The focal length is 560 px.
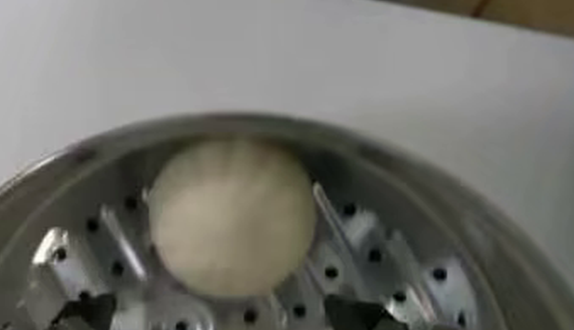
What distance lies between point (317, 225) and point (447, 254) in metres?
0.06

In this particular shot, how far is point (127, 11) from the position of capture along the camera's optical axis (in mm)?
403

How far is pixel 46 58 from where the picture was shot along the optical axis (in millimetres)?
398

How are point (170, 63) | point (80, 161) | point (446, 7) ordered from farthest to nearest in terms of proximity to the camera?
point (446, 7)
point (170, 63)
point (80, 161)

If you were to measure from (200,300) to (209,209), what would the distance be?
66 mm

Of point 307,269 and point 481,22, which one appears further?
point 481,22

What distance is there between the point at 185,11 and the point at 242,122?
23.5cm

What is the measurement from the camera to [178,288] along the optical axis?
272mm

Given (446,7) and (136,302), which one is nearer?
(136,302)

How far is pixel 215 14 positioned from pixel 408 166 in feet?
0.82

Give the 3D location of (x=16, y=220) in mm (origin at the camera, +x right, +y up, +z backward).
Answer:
(-124, -26, -238)

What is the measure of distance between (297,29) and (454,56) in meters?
0.12

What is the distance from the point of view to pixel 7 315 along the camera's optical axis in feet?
0.87

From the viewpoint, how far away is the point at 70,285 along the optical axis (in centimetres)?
26.8

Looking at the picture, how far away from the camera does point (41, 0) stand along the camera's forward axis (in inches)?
15.57

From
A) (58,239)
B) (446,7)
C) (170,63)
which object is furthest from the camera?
(446,7)

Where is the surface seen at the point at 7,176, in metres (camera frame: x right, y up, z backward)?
(-0.215, -0.009, -0.398)

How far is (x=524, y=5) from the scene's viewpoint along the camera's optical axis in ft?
3.92

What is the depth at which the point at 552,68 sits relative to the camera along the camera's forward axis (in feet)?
1.43

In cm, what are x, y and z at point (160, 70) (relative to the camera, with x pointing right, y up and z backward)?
(-9.6, 7.1, -40.7)

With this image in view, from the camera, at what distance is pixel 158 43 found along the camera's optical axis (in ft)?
1.33

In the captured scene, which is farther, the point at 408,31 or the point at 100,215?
the point at 408,31

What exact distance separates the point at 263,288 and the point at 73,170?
0.10m
